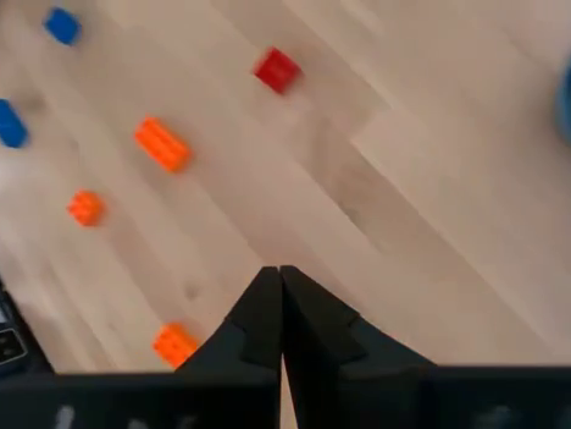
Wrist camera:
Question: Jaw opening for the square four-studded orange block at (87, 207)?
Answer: The estimated width of the square four-studded orange block at (87, 207) is 3.8 centimetres.

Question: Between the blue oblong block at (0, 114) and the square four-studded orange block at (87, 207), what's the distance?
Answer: The distance from the blue oblong block at (0, 114) to the square four-studded orange block at (87, 207) is 20.2 centimetres.

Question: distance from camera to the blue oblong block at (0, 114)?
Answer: From the viewpoint of this photo, the blue oblong block at (0, 114) is 53.5 centimetres away.

